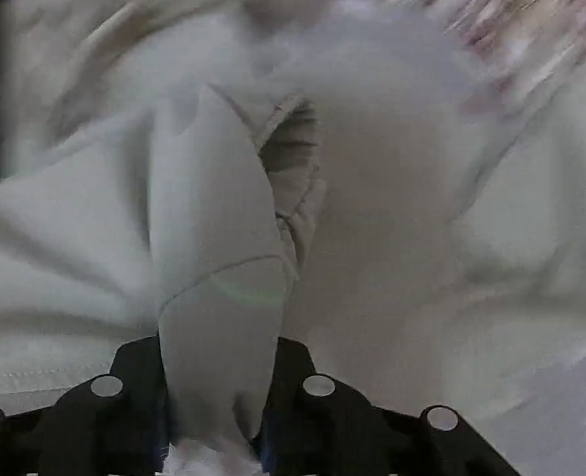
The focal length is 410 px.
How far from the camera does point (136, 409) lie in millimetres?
73

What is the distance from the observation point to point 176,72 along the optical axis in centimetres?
17.5

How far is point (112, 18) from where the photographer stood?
15.4 centimetres

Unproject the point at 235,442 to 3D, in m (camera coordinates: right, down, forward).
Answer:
(-0.011, 0.045, 0.081)

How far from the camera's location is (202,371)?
0.084 m

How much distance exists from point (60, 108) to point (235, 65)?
3.44 inches

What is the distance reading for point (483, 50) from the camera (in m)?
0.476

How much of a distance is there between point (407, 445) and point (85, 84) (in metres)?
0.178

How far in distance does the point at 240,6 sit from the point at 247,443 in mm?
209

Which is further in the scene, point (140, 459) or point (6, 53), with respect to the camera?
point (6, 53)

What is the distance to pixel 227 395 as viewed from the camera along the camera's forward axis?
84 millimetres

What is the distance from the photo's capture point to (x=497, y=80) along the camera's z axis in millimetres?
540

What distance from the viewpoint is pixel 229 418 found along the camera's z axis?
82 millimetres

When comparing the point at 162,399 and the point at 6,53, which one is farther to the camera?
the point at 6,53

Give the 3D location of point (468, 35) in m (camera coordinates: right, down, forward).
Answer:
(0.235, -0.246, 0.440)

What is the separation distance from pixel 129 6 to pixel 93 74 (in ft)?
0.125

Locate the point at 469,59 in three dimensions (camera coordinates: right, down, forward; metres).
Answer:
(0.245, -0.226, 0.472)

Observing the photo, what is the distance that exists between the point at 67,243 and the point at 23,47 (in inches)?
3.68

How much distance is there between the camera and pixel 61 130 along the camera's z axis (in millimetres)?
148
